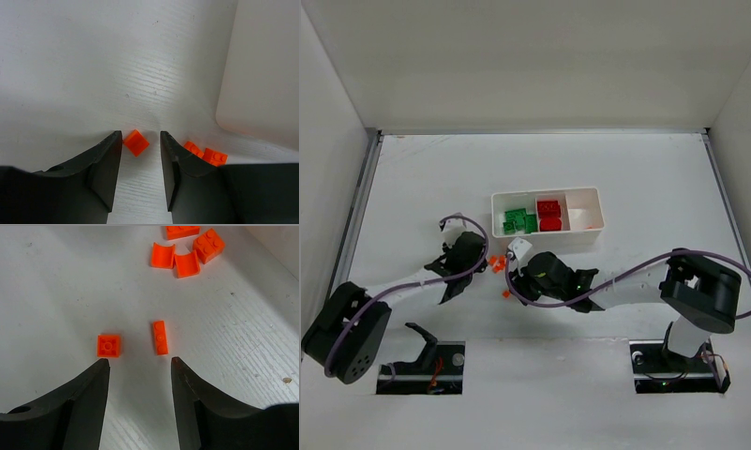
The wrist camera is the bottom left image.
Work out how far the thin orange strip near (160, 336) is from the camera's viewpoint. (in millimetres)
169

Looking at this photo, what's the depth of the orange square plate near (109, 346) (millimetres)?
177

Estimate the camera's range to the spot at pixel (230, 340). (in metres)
0.171

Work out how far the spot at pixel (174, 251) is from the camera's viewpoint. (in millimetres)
171

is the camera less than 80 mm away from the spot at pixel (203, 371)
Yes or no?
No

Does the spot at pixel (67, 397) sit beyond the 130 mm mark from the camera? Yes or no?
No

